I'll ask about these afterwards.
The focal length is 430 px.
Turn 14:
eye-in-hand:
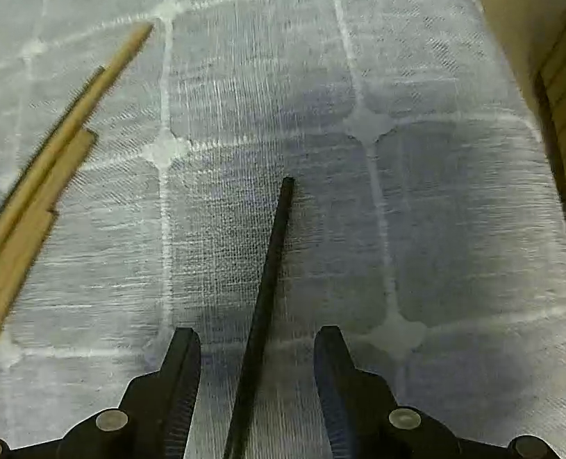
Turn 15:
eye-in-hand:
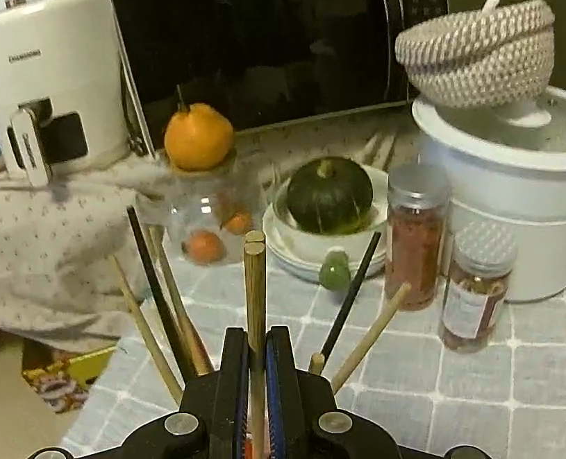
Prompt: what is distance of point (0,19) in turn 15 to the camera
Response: roughly 459 millimeters

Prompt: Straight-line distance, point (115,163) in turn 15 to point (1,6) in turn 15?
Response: roughly 459 millimeters

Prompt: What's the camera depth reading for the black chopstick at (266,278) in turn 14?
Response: roughly 134 millimeters

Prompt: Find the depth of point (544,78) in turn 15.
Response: roughly 335 millimeters

